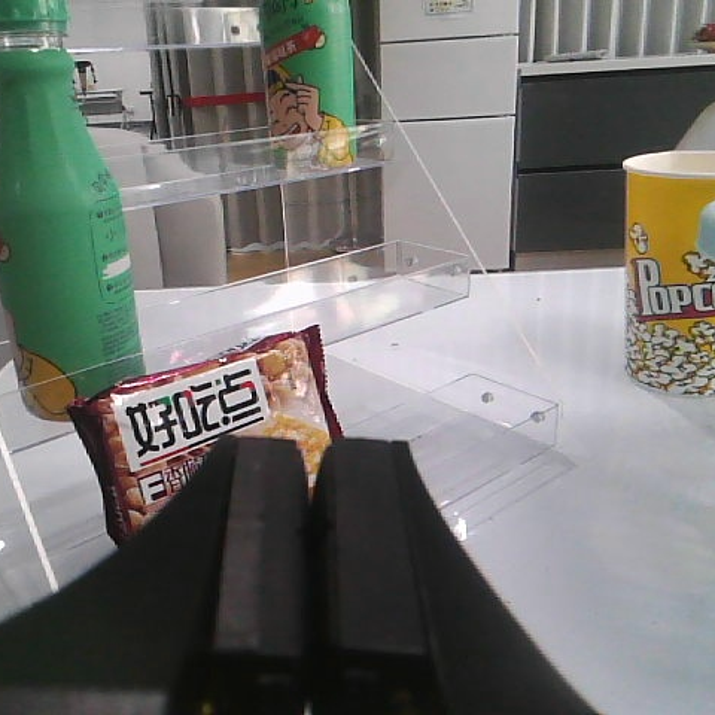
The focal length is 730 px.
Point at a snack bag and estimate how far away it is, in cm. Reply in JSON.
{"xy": [149, 431], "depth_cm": 34.8}
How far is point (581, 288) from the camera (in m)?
0.852
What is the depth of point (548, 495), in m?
0.467
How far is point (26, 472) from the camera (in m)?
0.532
